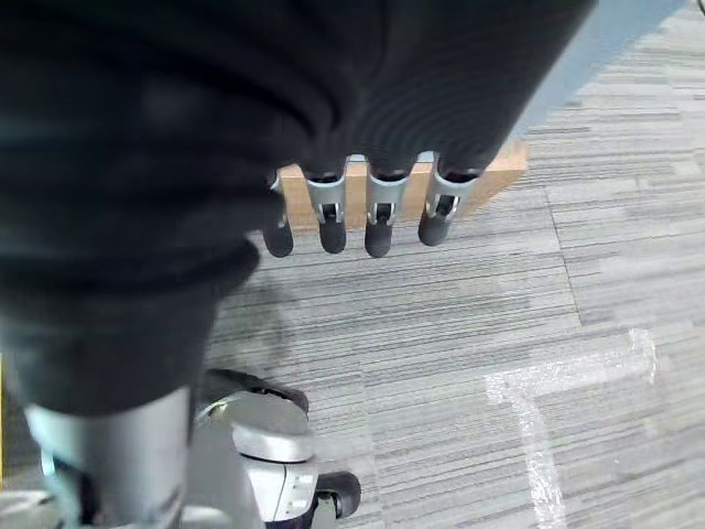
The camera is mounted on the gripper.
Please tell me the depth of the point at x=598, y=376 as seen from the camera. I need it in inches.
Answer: Depth: 27.0 in.
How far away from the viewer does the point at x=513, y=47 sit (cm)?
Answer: The point at x=513, y=47 sits about 6.7 cm away.
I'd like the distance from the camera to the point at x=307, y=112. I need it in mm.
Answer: Around 69 mm.
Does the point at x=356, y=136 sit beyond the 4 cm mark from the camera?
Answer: Yes
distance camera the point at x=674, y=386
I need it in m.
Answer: About 0.707 m from the camera.
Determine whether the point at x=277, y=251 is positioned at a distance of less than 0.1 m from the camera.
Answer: No
